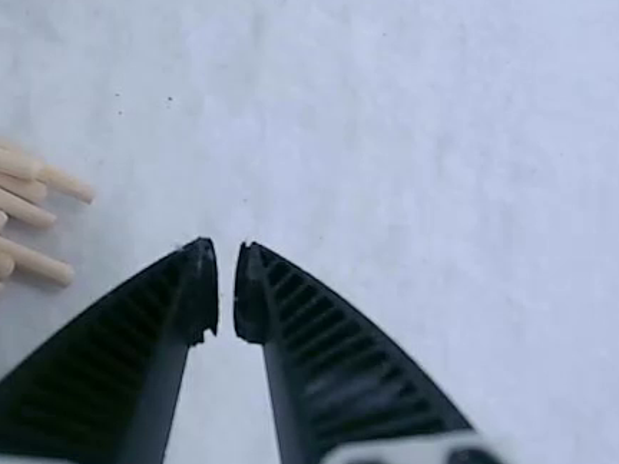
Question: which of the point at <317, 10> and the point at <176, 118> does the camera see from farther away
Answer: The point at <317, 10>

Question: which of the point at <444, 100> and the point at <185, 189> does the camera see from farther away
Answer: The point at <444, 100>

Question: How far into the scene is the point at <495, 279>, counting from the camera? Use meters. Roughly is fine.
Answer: 0.21 m

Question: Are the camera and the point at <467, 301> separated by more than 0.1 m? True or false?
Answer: True

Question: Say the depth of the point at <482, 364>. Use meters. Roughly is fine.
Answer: 0.20 m

